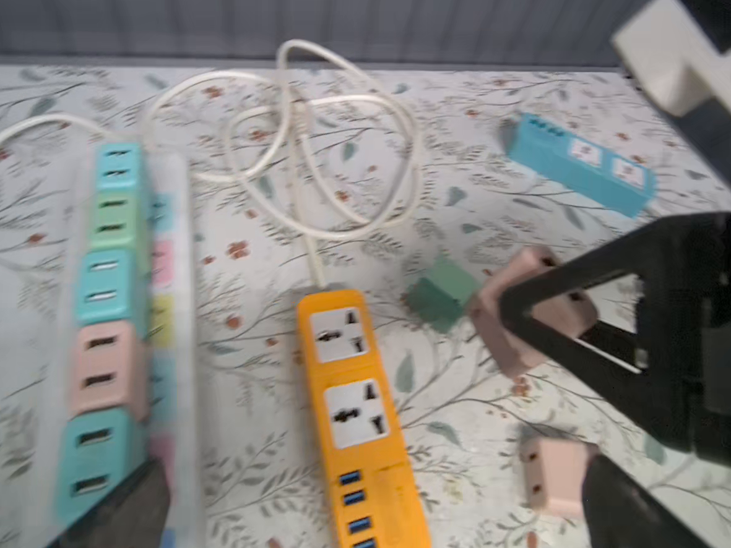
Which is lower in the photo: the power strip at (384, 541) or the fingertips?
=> the power strip at (384, 541)
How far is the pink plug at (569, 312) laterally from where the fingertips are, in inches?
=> right: 3.2
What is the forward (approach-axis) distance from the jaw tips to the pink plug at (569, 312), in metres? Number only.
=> 0.078
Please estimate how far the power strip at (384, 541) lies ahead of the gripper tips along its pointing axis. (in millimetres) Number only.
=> 66
